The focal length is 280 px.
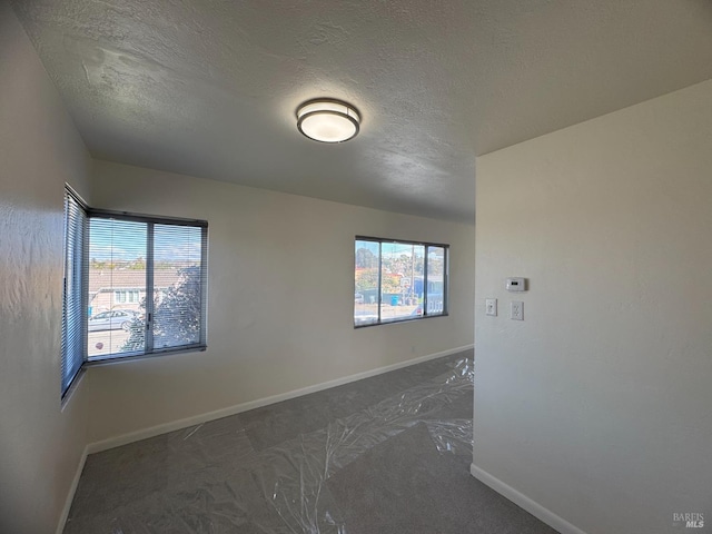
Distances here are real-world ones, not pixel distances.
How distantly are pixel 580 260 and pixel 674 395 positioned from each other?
75 centimetres

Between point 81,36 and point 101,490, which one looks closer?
point 81,36

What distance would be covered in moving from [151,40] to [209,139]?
0.88m

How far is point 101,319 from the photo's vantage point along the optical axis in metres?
2.44

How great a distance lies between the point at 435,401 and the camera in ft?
10.9

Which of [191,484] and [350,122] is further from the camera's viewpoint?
[191,484]

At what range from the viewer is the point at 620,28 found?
1026mm

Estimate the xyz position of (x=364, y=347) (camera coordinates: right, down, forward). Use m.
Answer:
(0.12, 1.16, 4.11)

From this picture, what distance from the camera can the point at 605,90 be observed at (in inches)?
54.0

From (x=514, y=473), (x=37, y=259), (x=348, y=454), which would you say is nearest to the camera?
(x=37, y=259)

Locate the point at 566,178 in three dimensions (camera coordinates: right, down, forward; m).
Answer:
(1.28, -0.54, 1.73)

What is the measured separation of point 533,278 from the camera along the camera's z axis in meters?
1.87

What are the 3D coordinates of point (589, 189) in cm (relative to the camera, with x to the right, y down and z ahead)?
(134, -44, 164)

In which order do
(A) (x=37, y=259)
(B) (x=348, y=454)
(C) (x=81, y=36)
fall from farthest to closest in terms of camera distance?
(B) (x=348, y=454), (A) (x=37, y=259), (C) (x=81, y=36)

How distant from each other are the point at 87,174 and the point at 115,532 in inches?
95.2

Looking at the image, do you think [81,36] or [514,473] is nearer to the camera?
[81,36]

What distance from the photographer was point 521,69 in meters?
1.25

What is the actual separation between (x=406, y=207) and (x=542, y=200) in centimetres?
233

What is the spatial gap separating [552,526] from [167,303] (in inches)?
133

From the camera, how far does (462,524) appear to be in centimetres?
173

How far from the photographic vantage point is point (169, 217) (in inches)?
105

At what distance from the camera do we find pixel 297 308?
3.49 metres

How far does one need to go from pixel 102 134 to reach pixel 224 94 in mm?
1134
